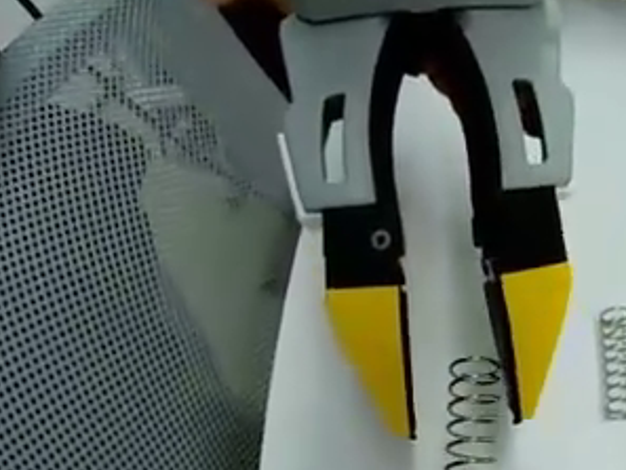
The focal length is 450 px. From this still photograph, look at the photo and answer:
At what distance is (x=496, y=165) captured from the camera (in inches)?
4.58

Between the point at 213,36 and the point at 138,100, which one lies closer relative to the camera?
the point at 138,100

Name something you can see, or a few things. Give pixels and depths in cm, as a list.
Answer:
- spring (475, 439): 15.5 cm

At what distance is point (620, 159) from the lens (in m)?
0.23

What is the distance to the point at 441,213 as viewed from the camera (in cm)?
23.5

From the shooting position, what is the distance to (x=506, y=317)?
111 mm

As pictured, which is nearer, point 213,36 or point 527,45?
point 527,45

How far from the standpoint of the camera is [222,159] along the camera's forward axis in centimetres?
27.3

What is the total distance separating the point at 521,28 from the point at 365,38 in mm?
46

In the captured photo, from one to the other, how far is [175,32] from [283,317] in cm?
16.6

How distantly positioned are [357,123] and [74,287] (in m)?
0.14

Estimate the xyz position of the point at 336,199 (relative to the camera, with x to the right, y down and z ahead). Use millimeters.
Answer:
(6, -10, 123)

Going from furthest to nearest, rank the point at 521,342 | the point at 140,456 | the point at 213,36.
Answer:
the point at 213,36, the point at 140,456, the point at 521,342

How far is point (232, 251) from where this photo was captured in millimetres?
270

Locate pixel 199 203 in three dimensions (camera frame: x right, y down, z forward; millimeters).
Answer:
(-66, -19, 252)

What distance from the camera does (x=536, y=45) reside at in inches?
4.39

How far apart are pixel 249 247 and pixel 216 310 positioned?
5.2 cm

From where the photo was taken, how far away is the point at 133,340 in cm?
19.6
